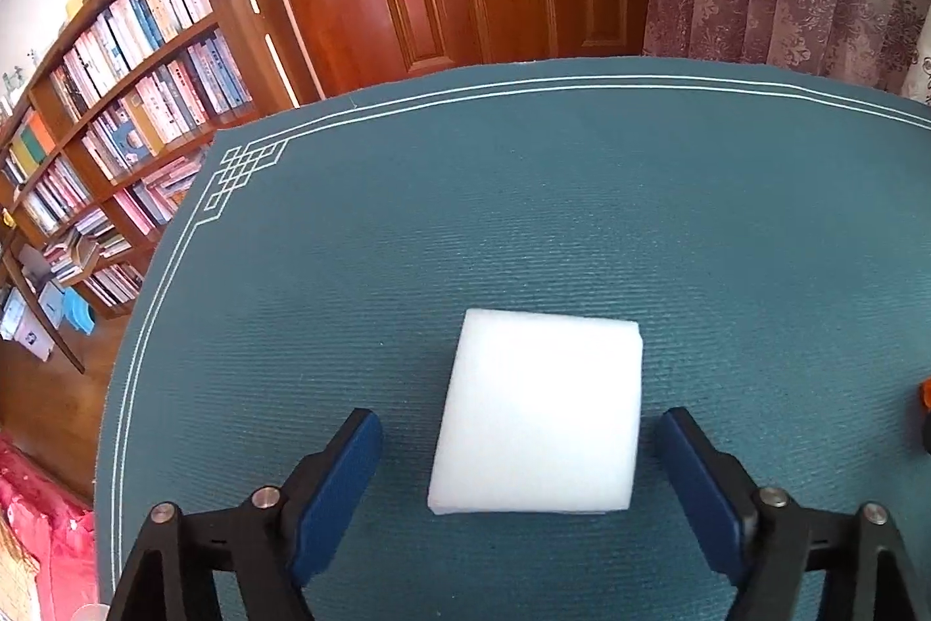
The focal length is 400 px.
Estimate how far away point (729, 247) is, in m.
0.15
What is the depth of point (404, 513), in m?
0.11
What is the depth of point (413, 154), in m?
0.20
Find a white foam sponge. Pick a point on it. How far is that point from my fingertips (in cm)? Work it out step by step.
Where the fingertips would meet: at (518, 410), depth: about 13.1 cm
White foam sponge: at (542, 402), depth: about 9.6 cm
Ahead = object depth - fingertip depth = 9.6 - 13.1 = -3.5 cm
Right of the fingertips: about 0.6 cm
Down from the fingertips: about -1.1 cm
Straight-line distance = sqrt(ahead^2 + right^2 + down^2) = sqrt((-3.5)^2 + 0.6^2 + (-1.1)^2) = 3.7 cm
